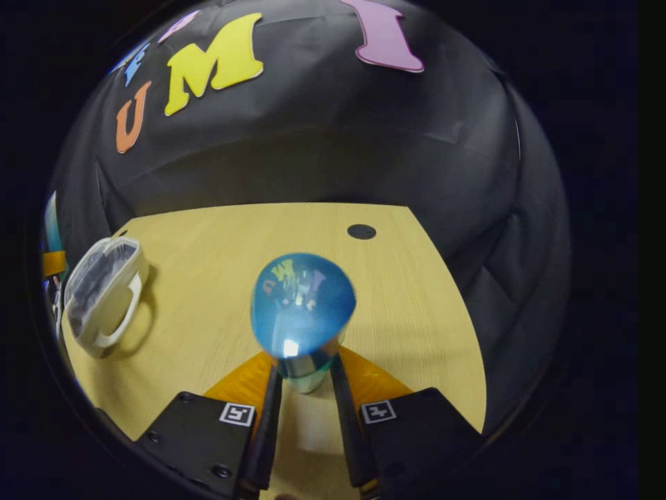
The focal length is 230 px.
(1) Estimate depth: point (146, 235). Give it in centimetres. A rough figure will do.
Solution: I'd say 45 centimetres.
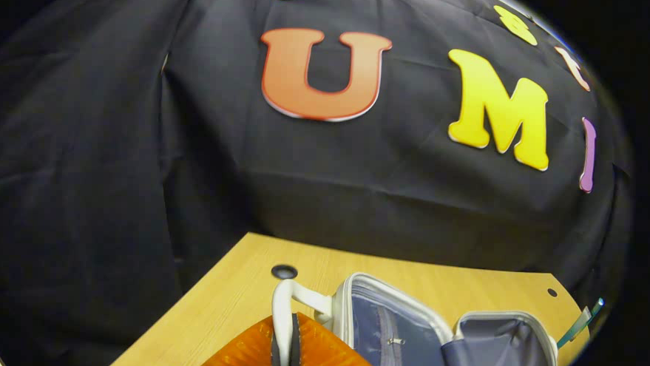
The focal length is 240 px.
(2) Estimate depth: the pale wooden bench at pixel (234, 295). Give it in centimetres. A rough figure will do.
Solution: I'd say 30 centimetres.
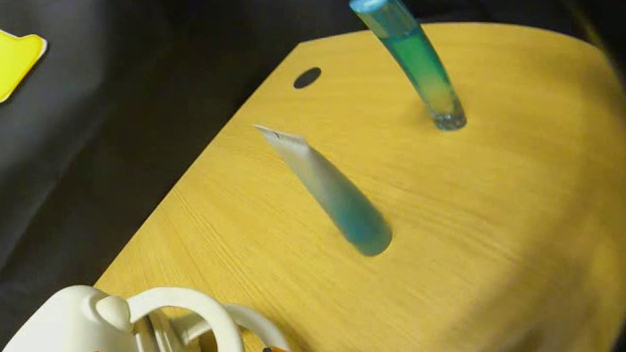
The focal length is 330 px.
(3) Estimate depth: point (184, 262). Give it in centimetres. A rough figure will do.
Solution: I'd say 35 centimetres.
